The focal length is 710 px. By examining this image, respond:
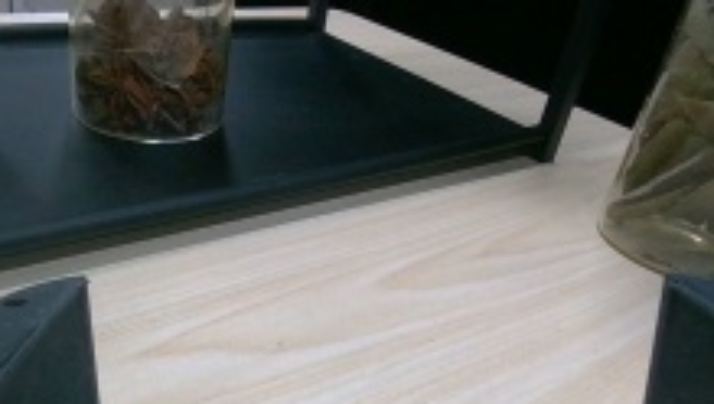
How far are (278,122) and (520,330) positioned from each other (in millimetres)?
158

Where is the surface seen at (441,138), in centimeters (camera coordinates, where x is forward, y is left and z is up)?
(35.4, -4.1, 3.1)

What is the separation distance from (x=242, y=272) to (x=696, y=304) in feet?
0.54

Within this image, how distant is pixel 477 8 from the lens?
1.18 metres

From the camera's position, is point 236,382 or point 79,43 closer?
point 236,382

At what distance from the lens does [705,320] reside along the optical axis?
89 millimetres

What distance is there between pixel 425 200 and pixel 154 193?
116 millimetres

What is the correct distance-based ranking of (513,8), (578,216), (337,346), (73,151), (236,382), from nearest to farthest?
(236,382) → (337,346) → (73,151) → (578,216) → (513,8)

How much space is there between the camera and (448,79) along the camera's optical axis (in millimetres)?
485

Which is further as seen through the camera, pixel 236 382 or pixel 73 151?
pixel 73 151

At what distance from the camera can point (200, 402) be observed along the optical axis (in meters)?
0.17

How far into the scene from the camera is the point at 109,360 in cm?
18.3

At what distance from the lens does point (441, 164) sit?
1.083ft

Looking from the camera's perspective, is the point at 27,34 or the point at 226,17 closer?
the point at 226,17

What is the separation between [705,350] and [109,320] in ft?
0.52

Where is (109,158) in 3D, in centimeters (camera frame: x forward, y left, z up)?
(27.0, 9.6, 1.7)

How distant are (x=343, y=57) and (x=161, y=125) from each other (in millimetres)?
188

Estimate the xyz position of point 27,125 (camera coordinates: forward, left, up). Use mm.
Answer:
(282, 134, 31)

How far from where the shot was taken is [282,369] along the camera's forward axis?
0.19 metres

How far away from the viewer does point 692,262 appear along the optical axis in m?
0.28

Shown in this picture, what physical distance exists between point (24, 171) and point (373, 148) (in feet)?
0.49

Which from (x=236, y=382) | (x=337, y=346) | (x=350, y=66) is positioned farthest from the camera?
(x=350, y=66)

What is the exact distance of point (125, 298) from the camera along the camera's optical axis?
0.21m
